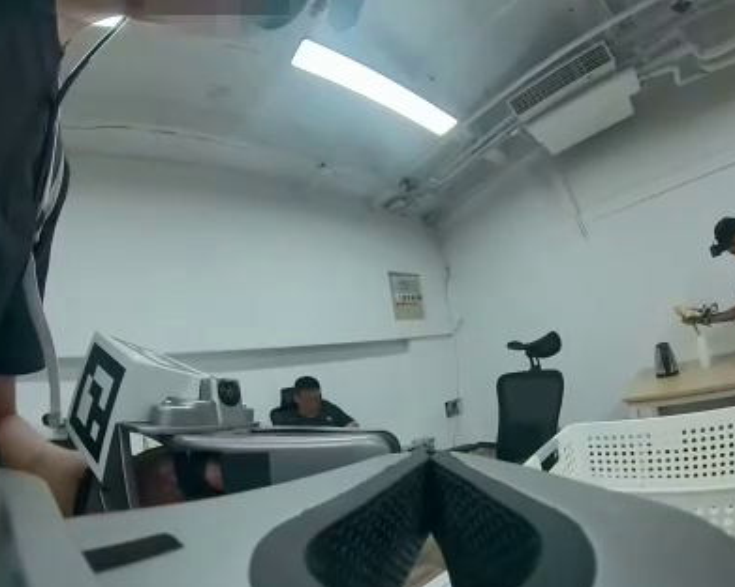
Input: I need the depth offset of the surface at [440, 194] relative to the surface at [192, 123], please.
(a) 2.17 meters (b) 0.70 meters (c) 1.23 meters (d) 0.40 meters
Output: (c)
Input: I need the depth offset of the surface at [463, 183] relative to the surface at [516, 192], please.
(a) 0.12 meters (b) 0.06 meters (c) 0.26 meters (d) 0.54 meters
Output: (d)
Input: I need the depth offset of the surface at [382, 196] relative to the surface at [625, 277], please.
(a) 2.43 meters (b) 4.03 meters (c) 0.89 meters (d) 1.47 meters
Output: (d)
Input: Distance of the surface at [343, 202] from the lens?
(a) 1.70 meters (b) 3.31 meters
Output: (b)
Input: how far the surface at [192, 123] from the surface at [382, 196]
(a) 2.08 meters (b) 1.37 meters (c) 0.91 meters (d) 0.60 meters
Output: (a)
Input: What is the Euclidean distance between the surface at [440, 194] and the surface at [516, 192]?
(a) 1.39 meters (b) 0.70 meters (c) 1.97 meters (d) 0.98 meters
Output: (d)
